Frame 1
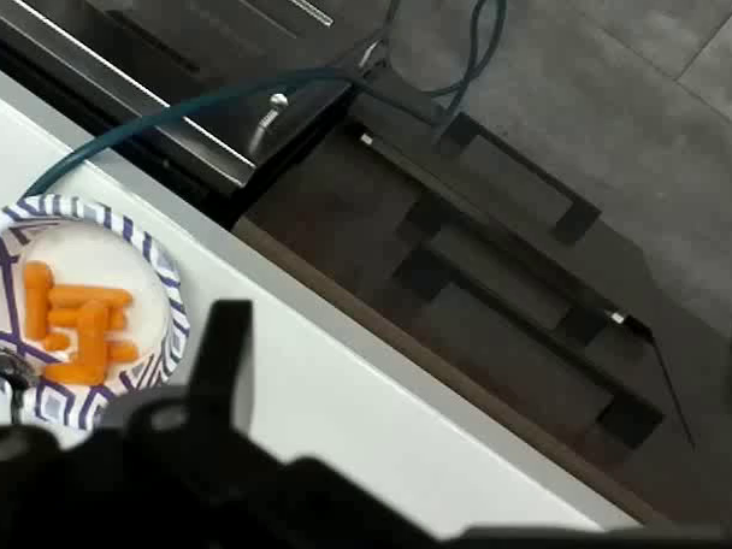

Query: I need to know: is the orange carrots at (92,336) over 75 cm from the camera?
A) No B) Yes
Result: A)
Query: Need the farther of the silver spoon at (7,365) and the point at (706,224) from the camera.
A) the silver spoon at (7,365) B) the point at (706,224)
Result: B)
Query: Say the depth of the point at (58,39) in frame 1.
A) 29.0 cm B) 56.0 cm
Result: B)
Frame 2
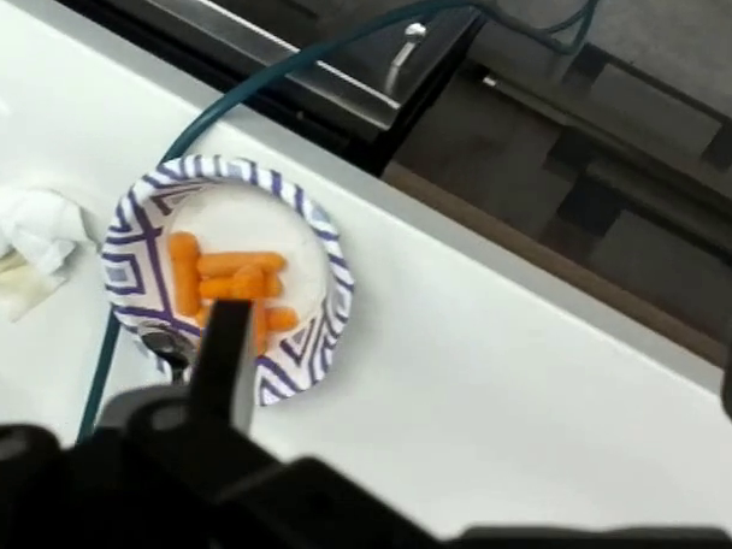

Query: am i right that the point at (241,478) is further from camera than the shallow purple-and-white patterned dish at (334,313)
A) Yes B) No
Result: B)
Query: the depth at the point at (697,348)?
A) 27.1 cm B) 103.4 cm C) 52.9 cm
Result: C)
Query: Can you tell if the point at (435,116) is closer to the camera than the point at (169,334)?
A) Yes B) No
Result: B)
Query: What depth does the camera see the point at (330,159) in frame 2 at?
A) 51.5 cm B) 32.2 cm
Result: A)
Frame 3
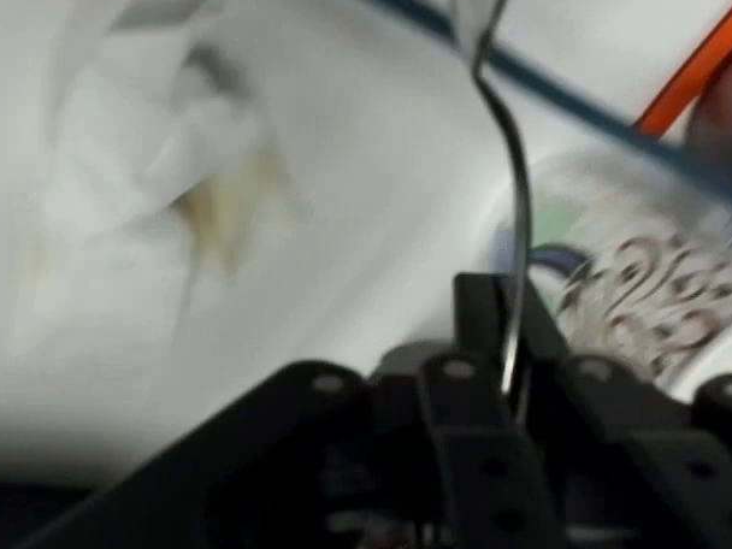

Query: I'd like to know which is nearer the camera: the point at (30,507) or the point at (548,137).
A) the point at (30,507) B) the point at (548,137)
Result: A)
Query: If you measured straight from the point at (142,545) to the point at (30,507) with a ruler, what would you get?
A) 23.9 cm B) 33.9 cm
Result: A)
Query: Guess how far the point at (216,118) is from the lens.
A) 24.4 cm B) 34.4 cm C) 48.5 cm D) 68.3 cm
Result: A)
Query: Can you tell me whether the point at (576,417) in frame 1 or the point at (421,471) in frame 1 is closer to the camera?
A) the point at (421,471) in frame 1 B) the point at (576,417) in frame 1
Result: A)
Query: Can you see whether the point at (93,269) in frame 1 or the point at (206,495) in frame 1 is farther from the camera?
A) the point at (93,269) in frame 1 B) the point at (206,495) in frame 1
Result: A)
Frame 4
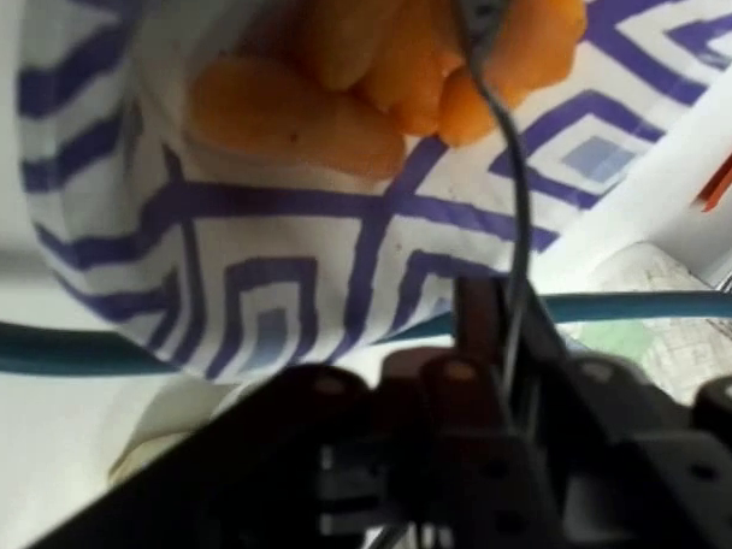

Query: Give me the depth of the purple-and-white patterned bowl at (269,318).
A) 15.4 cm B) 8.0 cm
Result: A)
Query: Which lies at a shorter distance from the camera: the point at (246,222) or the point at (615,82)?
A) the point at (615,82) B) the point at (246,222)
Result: B)
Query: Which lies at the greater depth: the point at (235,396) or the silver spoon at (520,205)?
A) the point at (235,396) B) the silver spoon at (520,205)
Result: A)
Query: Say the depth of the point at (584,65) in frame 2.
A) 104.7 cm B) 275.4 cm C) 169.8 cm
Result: A)
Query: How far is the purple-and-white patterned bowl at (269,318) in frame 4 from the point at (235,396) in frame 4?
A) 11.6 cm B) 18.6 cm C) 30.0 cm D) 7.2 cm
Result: D)
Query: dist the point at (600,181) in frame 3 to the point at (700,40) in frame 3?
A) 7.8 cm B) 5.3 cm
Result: A)
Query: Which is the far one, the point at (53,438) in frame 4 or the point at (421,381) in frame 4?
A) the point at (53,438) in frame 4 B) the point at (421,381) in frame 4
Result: A)
